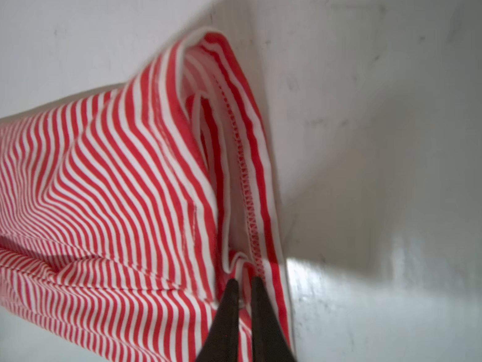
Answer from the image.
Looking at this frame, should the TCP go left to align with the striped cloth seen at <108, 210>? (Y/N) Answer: Y.
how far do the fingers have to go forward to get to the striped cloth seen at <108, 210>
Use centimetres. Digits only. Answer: 4.4
